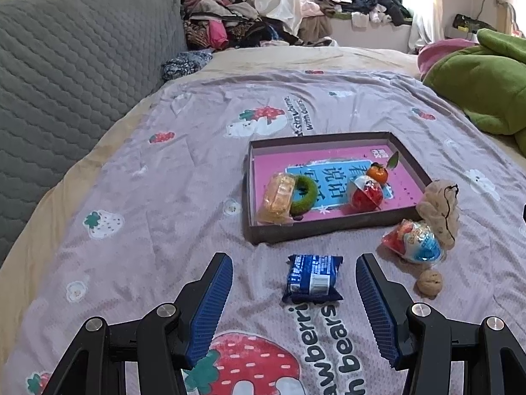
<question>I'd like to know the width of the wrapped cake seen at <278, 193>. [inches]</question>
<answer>1.6 inches</answer>
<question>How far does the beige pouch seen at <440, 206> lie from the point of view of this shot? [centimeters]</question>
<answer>31.7 centimeters</answer>
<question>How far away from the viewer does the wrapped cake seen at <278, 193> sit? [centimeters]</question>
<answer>36.7 centimeters</answer>
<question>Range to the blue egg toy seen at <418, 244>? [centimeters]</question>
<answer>28.7 centimeters</answer>
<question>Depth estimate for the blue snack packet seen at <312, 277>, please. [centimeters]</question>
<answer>28.6 centimeters</answer>
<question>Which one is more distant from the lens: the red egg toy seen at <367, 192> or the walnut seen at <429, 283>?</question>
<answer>The red egg toy</answer>
